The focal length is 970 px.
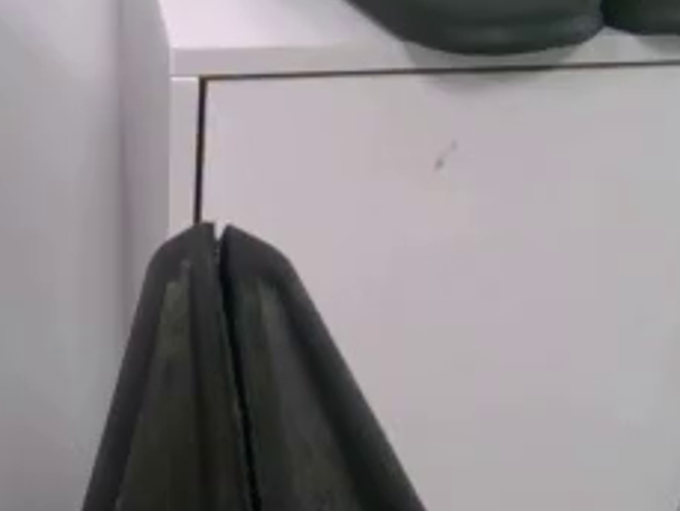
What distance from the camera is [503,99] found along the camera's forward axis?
382 mm

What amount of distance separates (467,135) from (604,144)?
5.5cm

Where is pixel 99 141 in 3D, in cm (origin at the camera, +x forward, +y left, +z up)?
(65.7, 16.7, 8.0)

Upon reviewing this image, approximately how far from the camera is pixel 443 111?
14.81 inches

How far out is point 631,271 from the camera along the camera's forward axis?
17.55 inches

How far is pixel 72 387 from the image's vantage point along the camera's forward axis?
80.5cm

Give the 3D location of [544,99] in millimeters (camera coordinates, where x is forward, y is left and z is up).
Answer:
(385, -73, 57)

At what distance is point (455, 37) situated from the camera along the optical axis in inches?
13.96

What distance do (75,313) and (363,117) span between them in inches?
17.79

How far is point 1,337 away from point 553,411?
451mm

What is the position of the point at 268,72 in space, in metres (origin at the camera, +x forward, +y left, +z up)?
(0.352, 0.027, 0.065)

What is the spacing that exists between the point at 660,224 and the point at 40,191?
41.8 cm

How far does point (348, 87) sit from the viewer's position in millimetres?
360

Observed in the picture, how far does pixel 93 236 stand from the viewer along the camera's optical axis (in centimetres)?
70.7

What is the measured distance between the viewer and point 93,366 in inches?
31.21

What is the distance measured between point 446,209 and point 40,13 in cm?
32.4

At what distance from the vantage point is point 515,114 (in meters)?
0.383

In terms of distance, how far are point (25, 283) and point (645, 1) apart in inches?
19.58
